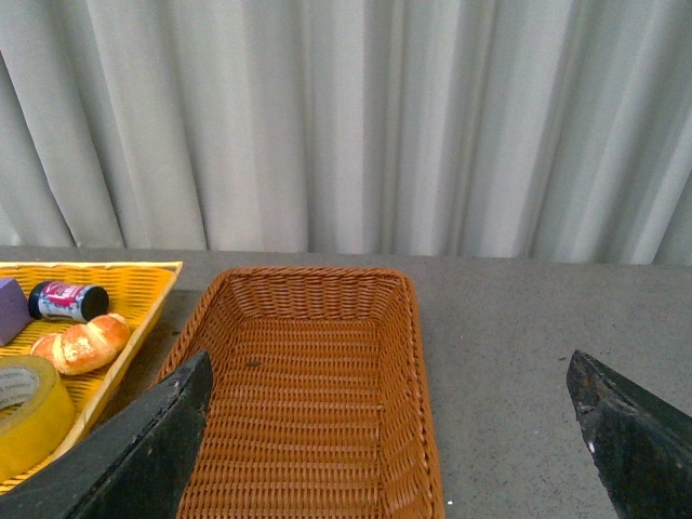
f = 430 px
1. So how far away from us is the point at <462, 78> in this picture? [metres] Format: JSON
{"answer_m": 0.591}
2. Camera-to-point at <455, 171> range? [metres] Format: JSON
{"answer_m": 0.667}
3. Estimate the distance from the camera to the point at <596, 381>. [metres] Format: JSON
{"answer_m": 0.089}
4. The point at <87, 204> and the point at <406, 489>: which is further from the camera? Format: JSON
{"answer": "point at <87, 204>"}
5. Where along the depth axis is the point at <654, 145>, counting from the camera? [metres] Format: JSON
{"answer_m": 0.627}
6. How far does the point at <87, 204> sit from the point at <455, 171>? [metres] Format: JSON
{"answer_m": 0.586}
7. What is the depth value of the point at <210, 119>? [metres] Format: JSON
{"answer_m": 0.630}
